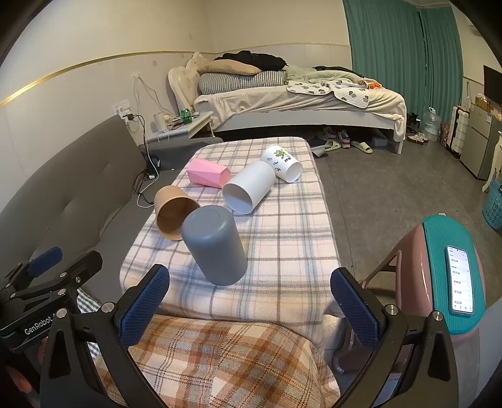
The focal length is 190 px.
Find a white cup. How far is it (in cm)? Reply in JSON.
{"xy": [286, 167], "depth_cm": 40.2}
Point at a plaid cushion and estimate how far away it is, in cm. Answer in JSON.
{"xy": [213, 83], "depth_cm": 155.1}
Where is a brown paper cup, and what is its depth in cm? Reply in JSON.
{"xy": [168, 222], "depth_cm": 37.8}
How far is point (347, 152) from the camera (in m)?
1.550
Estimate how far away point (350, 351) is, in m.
0.459
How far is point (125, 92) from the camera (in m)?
0.930
